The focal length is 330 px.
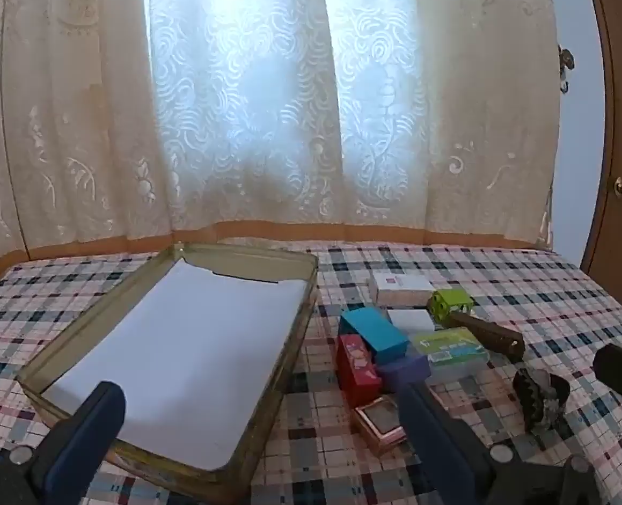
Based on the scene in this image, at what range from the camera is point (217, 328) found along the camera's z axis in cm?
32.4

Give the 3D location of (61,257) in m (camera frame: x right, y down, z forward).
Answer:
(-0.450, -0.004, 0.474)

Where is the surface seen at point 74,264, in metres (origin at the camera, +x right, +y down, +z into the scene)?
(-0.398, 0.011, 0.454)

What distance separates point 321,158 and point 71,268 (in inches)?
17.46

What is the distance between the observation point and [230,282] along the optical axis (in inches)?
16.20

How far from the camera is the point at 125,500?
0.471 ft

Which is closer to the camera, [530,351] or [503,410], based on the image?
[503,410]

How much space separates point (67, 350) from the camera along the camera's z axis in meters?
0.232

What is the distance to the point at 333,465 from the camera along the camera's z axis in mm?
195

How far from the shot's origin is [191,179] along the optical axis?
0.467 meters

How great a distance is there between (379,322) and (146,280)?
0.897ft

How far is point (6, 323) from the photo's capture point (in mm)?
290

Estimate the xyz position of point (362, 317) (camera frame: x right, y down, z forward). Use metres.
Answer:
(0.051, 0.063, 0.315)

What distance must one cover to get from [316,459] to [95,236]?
50.1cm

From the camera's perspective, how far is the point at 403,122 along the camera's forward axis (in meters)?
0.467

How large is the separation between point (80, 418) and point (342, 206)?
49.6cm

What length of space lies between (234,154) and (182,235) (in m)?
0.155

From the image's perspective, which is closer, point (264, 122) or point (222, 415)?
point (222, 415)

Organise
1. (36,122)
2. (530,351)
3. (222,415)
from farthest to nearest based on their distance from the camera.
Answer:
1. (36,122)
2. (530,351)
3. (222,415)

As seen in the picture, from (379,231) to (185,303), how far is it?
0.346 meters

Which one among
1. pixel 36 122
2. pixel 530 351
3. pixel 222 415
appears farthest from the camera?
pixel 36 122

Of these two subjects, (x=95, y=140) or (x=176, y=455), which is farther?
(x=95, y=140)

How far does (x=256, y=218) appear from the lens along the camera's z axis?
20.99 inches
